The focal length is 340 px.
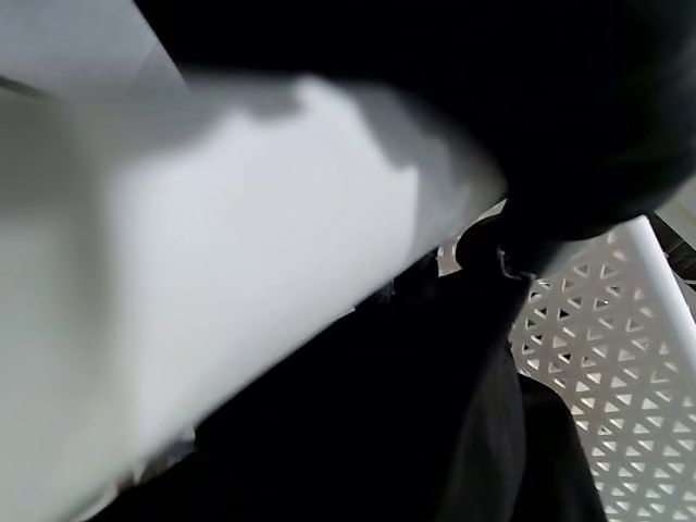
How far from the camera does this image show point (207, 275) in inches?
2.01

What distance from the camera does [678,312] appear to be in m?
0.15

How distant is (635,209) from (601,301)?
0.437ft

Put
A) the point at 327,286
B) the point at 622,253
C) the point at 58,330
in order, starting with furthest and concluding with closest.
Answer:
the point at 622,253 > the point at 327,286 > the point at 58,330

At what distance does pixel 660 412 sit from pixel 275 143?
22.5cm

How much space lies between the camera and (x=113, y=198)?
43 mm

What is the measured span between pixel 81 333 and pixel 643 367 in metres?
0.22

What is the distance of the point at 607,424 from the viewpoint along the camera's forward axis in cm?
18.8

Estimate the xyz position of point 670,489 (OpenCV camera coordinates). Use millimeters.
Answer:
(173, 116, 185)

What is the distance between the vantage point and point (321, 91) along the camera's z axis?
0.05 metres

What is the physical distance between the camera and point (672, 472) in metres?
0.18

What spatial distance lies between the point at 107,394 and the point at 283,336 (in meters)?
0.03

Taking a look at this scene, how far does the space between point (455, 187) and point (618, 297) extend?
0.14 m

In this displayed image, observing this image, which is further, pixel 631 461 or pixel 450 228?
pixel 631 461

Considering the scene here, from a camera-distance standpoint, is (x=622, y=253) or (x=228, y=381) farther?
(x=622, y=253)

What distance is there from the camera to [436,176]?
0.221 feet

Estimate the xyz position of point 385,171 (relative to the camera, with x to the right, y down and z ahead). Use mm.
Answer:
(5, -19, 60)

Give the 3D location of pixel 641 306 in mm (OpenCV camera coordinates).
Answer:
(134, 12, 160)

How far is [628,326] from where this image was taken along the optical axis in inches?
6.61

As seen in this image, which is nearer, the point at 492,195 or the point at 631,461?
the point at 492,195

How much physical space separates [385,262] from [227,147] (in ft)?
0.12

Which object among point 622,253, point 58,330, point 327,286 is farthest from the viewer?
point 622,253

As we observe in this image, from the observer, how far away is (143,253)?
0.152ft
